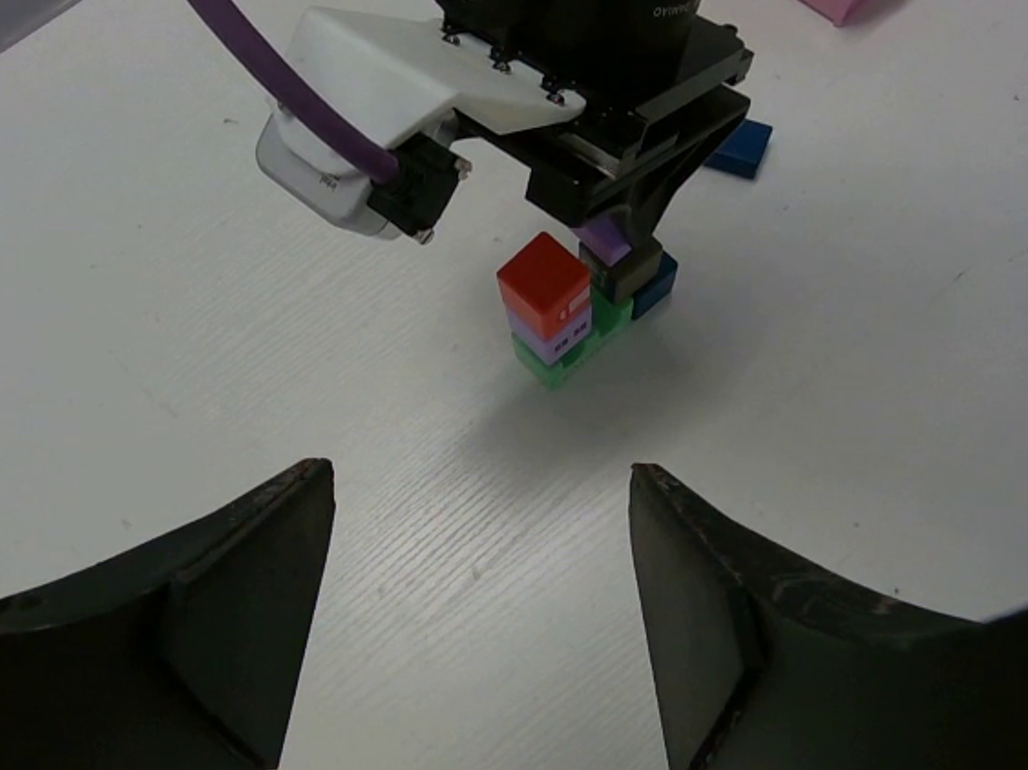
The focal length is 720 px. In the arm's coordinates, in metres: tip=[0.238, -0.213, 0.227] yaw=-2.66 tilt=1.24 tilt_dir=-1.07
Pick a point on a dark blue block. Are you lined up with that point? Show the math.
Dark blue block: pixel (656, 289)
Where the gripper would land if lowered straight down: (521, 585)
Gap right in the image ≈ 0.071 m
Gap up in the image ≈ 0.145 m
Image right, in the arm's axes = (cos(yaw), sin(yaw)) = (cos(-2.66), sin(-2.66)) = (-0.886, -0.463)
Image up, in the arm's axes = (-sin(yaw), cos(yaw)) = (0.463, -0.886)
Move = gap right · image right + gap up · image up = 0.071 · (-0.886, -0.463) + 0.145 · (0.463, -0.886) = (0.004, -0.161) m
New position = tip + move = (0.238, -0.213) + (0.004, -0.161) = (0.242, -0.374) m
Length of the move = √(0.004² + (-0.161)²) = 0.161 m
Lined up (within 0.02 m)? 0.161 ≥ 0.02, so no
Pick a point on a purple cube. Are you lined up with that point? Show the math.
Purple cube: pixel (550, 353)
Where the gripper would land if lowered straight down: (521, 585)
Gap right in the image ≈ 0.017 m
Gap up in the image ≈ 0.101 m
Image right, in the arm's axes = (cos(yaw), sin(yaw)) = (cos(-2.66), sin(-2.66)) = (-0.886, -0.463)
Image up, in the arm's axes = (-sin(yaw), cos(yaw)) = (0.463, -0.886)
Move = gap right · image right + gap up · image up = 0.017 · (-0.886, -0.463) + 0.101 · (0.463, -0.886) = (0.032, -0.097) m
New position = tip + move = (0.238, -0.213) + (0.032, -0.097) = (0.270, -0.310) m
Length of the move = √(0.032² + (-0.097)²) = 0.102 m
Lined up (within 0.02 m)? 0.102 ≥ 0.02, so no
